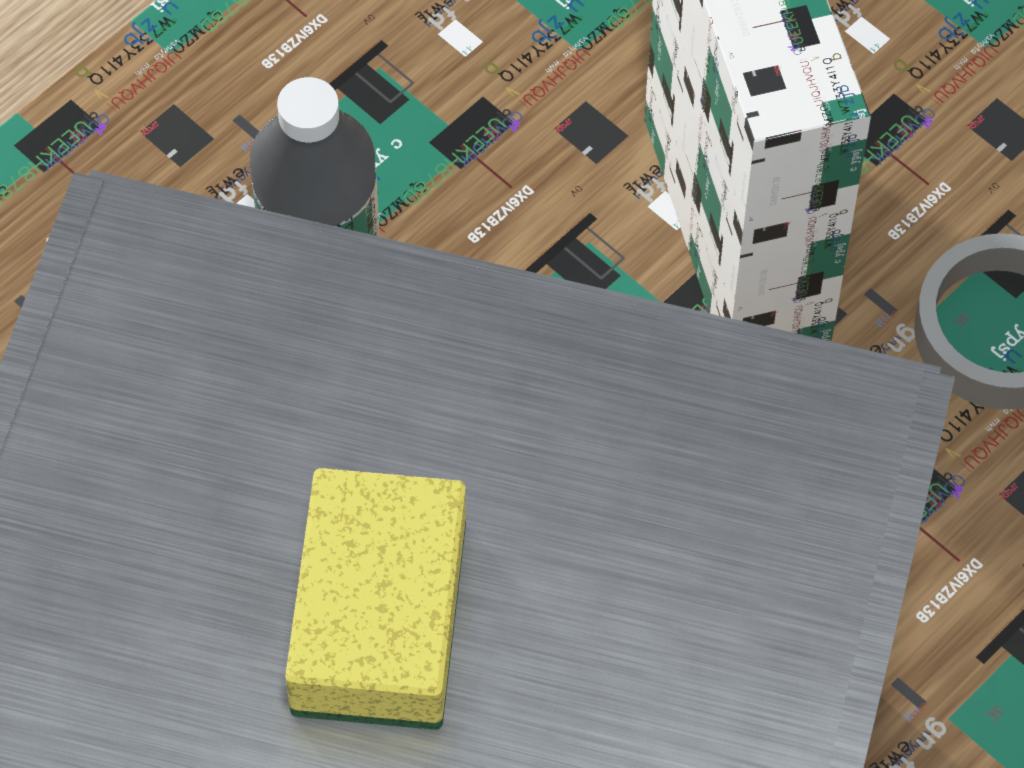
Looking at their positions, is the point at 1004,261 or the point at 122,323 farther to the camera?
the point at 1004,261

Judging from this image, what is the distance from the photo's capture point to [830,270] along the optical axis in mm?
1799

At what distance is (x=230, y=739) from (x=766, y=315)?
521 millimetres

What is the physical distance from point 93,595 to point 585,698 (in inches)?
8.05

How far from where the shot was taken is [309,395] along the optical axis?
1472 mm

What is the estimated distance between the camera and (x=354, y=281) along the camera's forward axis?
1.499 metres

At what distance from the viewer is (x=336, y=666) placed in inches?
54.04

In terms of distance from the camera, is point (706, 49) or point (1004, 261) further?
point (1004, 261)

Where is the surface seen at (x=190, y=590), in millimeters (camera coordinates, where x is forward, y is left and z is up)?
(1429, 131, -84)

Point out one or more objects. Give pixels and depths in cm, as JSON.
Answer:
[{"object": "box", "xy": [759, 152], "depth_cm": 167.7}]

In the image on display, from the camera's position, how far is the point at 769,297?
1807mm

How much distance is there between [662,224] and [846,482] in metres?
0.469

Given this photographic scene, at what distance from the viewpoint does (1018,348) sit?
1.866 metres

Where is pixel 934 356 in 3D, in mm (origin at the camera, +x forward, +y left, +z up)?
(1842, -222, 14)

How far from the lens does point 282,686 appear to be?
4.621ft

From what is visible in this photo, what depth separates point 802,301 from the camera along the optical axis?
5.971 feet

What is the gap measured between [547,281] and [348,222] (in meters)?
0.308

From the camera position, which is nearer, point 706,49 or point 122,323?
point 122,323
